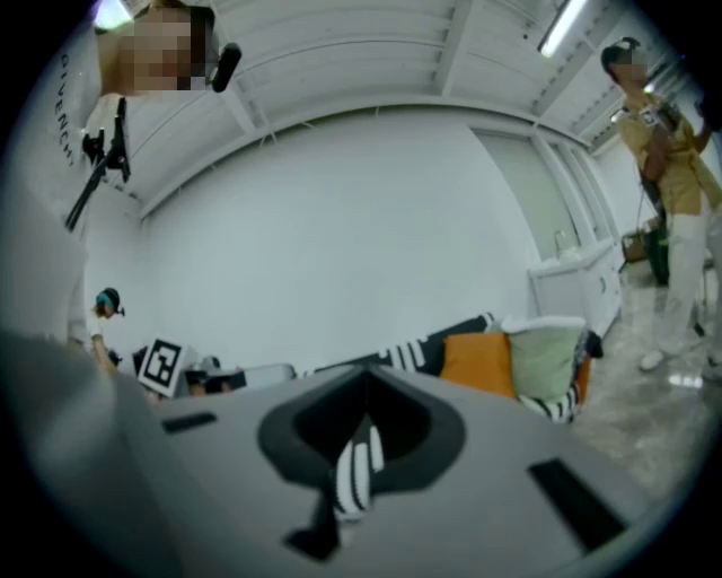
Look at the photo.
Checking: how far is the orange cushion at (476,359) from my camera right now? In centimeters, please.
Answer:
It's roughly 63.0 cm from the lens.
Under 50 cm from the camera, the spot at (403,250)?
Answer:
no
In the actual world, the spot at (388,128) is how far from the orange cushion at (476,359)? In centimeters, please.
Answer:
Roughly 186.7 cm in a straight line.
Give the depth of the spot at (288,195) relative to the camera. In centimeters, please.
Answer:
Roughly 115.9 cm.
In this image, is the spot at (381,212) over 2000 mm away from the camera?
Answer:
no
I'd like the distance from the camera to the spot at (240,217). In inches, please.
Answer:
Roughly 45.6 in.
